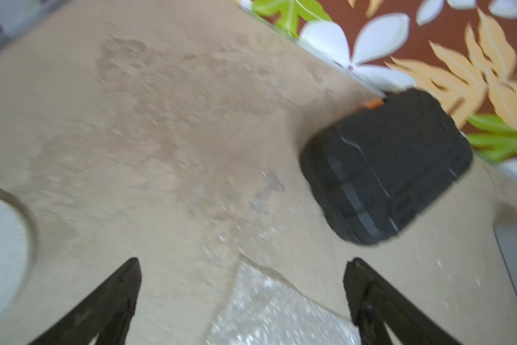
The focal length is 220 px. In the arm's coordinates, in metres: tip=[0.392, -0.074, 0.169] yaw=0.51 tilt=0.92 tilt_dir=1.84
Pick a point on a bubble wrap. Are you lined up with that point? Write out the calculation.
Bubble wrap: pixel (271, 310)
Where the gripper would land, going straight down: (201, 259)
Error right in the image ≈ 0.077 m
Error up in the image ≈ -0.048 m
Image right, in the arm's axes = (cos(yaw), sin(yaw)) = (cos(0.51), sin(0.51)) = (0.873, 0.488)
Image up, in the arm's axes = (-sin(yaw), cos(yaw)) = (-0.488, 0.873)
Move = error right * image right + error up * image up = 0.077 * (0.873, 0.488) + (-0.048) * (-0.488, 0.873) = (0.091, -0.004) m
New position = tip + move = (0.392, -0.074) + (0.091, -0.004) = (0.483, -0.078) m
Distance to move = sqrt(0.091^2 + (-0.004)^2) = 0.091 m
Lined up (within 0.02 m)? 0.091 >= 0.02, so no
